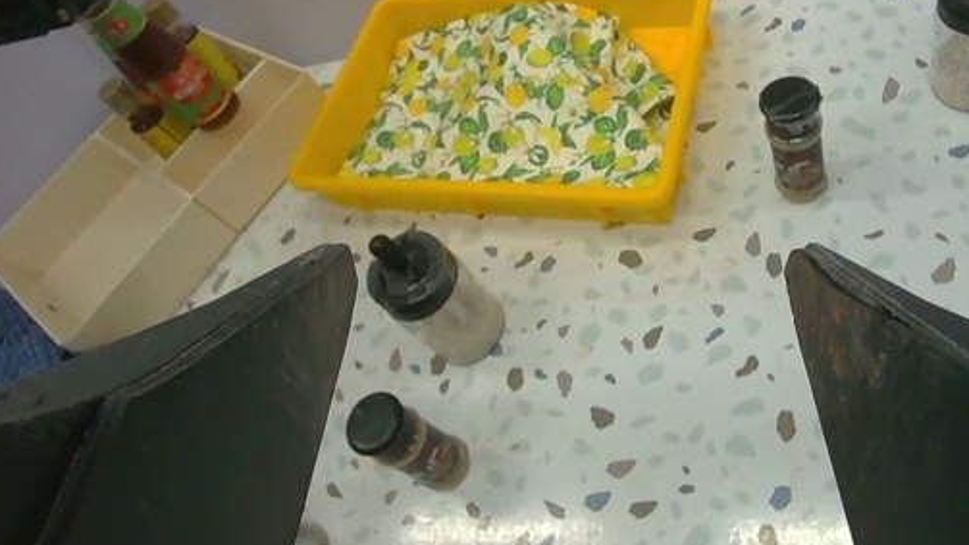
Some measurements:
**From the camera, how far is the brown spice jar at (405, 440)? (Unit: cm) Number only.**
48.1

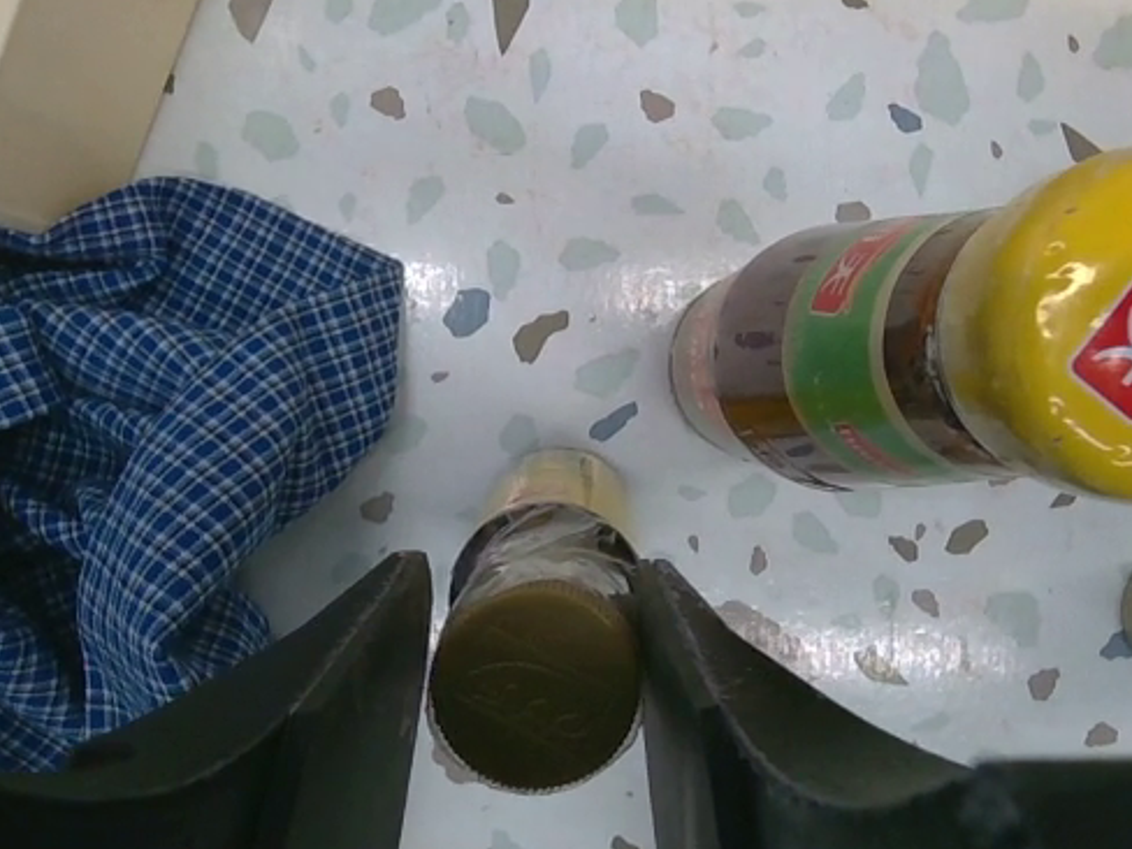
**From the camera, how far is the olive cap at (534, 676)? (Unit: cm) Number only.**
11.6

